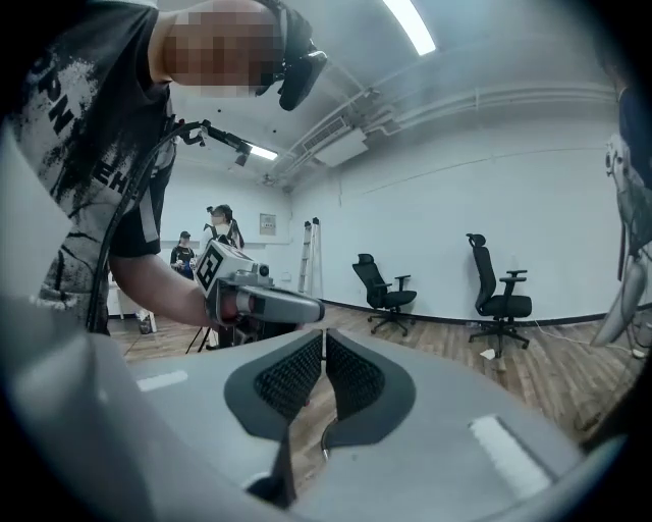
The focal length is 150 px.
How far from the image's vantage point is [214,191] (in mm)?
2776

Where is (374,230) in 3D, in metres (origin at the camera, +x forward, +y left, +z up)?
(2.465, -0.833, 0.407)

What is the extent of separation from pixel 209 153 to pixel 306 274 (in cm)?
332.9

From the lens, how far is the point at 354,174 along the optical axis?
2.72m

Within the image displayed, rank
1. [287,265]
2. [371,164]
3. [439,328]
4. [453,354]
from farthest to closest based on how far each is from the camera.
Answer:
[287,265] → [371,164] → [439,328] → [453,354]

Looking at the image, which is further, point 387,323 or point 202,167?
point 202,167

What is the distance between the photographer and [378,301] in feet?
6.20

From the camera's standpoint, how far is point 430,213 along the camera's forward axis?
183.5 cm

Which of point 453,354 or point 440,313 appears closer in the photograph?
point 453,354

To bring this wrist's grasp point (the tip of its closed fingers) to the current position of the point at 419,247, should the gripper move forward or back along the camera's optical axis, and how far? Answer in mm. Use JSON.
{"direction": "forward", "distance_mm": 1856}

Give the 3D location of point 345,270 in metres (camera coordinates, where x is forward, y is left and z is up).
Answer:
(2.898, -0.414, -0.289)

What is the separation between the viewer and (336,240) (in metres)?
3.04

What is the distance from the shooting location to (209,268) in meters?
0.20

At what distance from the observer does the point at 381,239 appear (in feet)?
7.79

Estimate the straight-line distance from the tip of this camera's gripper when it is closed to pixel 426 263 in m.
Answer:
2.29

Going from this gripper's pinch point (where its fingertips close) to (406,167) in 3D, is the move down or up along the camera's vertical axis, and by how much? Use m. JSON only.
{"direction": "up", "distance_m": 1.407}

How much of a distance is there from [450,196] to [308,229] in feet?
8.98

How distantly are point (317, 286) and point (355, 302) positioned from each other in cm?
98.9

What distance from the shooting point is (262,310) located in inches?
6.91

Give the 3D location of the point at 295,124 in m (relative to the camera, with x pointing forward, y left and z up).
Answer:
(2.277, 0.509, 2.368)

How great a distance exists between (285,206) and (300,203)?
50.3 centimetres

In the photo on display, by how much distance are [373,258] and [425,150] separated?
187.3 cm

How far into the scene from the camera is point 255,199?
11.432 ft

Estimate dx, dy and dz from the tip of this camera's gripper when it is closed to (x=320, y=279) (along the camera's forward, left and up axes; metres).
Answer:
(3.271, 0.075, -0.488)

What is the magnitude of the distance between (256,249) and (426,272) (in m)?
3.47

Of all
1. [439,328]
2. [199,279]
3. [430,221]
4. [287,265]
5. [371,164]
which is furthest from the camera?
[287,265]

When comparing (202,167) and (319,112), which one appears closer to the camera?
(319,112)
